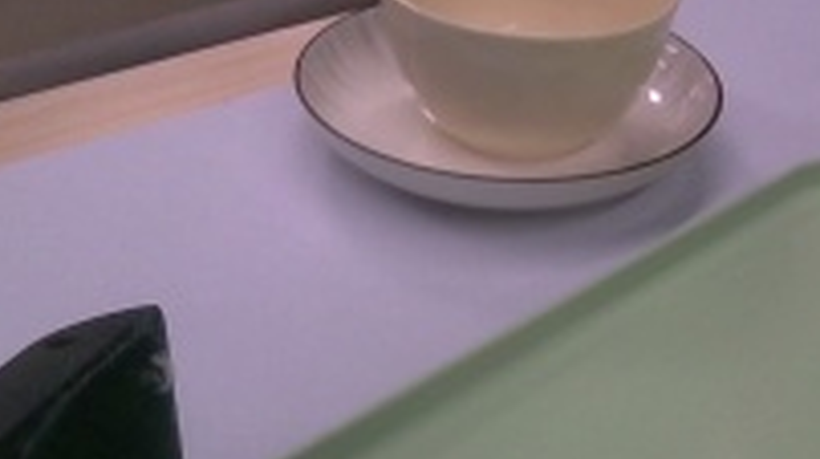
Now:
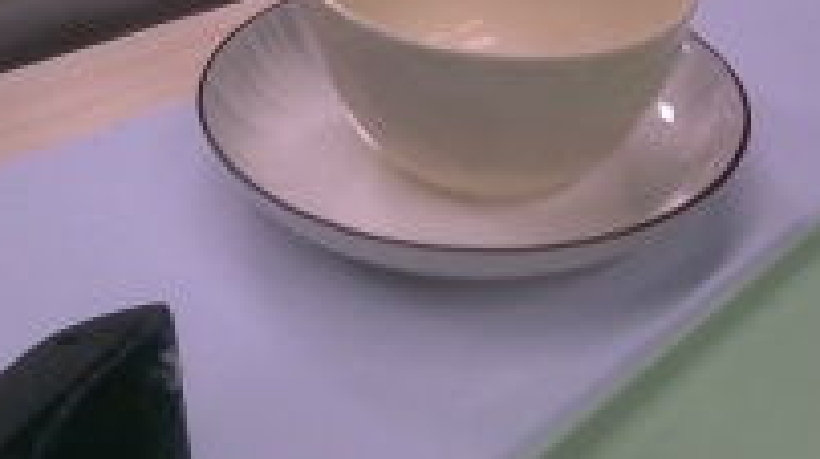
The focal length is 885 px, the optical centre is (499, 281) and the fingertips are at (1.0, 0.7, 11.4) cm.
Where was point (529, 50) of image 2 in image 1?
[546, 33]
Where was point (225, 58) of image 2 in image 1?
[314, 51]
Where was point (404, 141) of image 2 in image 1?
[454, 108]
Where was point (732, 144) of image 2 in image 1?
[707, 117]
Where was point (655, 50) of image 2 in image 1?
[642, 39]
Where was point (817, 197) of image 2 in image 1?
[776, 167]
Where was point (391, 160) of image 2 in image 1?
[444, 129]
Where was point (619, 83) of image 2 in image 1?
[614, 64]
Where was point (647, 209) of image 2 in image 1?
[635, 159]
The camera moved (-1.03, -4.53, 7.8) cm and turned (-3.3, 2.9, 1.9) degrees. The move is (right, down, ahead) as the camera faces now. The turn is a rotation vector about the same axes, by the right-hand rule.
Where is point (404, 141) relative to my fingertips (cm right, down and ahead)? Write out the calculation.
In image 1: (454, 108)
Lens distortion: small
With the camera's turn undone = (454, 108) rotated by (3.3, -2.9, -1.9) degrees = (401, 56)
Disparity in y = 56 - 141 = -85 px
Pixels from centre = 56 - 281 = -225 px
Depth = (focal length * move down - pixels from centre * move ahead) / disparity = (885 * (-4.53) - (-225) * 7.8) / (-85) = (-4009.05 - (-1755)) / (-85) = -2254.05 / (-85) = 26.5 cm
Right of the camera = (x - centre x) * depth / focal length = (404 - 499) * 26.5 / 885 = -2.8 cm
Down from the camera = (y - centre y) * depth / focal length = (141 - 281) * 26.5 / 885 = -4.2 cm
Offset = (right, down, depth) - fingertips = (-2.8, -4.2, 26.5) - (1.0, 0.7, 11.4) = (-3.8, -4.9, 15.1) cm
Between the fingers? no
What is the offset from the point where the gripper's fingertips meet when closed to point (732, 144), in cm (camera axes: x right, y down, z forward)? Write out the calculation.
In image 1: (707, 117)
Lens distortion: small
With the camera's turn undone = (707, 117) rotated by (3.3, -2.9, -1.9) degrees = (656, 60)
Disparity in y = 60 - 144 = -84 px
Pixels from centre = 60 - 281 = -221 px
Depth = (focal length * move down - pixels from centre * move ahead) / disparity = (885 * (-4.53) - (-221) * 7.8) / (-84) = (-4009.05 - (-1723.8)) / (-84) = -2285.25 / (-84) = 27.2 cm
Right of the camera = (x - centre x) * depth / focal length = (732 - 499) * 27.2 / 885 = 7.2 cm
Down from the camera = (y - centre y) * depth / focal length = (144 - 281) * 27.2 / 885 = -4.2 cm
Offset = (right, down, depth) - fingertips = (7.2, -4.2, 27.2) - (1.0, 0.7, 11.4) = (6.2, -4.9, 15.8) cm
Between the fingers? no
